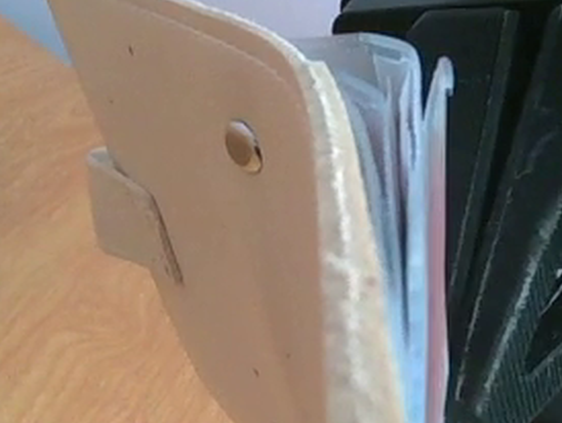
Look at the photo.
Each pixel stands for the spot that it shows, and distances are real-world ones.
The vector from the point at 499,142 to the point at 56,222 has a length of 0.414 m.
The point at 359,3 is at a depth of 0.169 m.
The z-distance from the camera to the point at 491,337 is 0.110 m.
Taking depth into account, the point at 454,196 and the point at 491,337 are 0.024 m apart.
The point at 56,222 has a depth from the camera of 0.505 m.
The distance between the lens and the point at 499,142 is 0.127 m.
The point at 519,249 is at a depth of 0.114 m.
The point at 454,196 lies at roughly 0.123 m from the camera.
